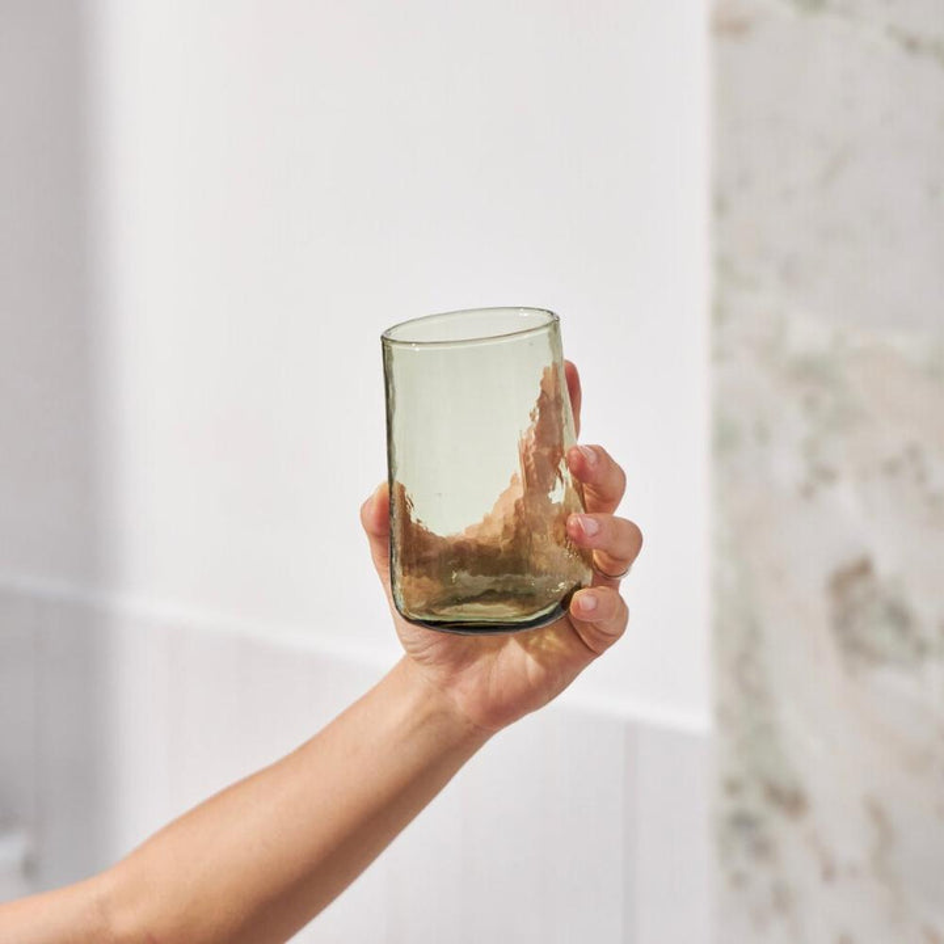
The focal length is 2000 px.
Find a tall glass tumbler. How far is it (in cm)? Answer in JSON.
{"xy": [480, 471], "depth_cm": 77.3}
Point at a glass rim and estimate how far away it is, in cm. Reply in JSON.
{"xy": [473, 338], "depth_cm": 78.6}
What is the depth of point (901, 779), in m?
0.931
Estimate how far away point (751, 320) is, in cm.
96.2
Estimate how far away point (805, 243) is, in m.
0.941
